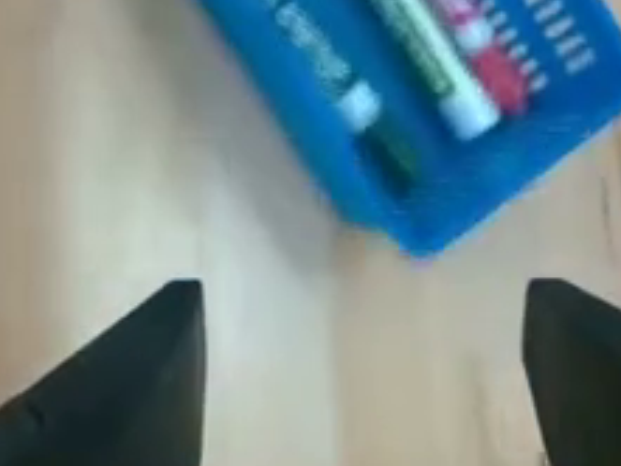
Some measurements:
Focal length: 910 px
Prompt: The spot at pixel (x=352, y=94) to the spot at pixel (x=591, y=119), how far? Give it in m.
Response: 0.081 metres

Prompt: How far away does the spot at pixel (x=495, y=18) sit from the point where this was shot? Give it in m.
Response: 0.337 metres

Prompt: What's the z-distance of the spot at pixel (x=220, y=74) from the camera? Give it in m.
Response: 0.317 metres

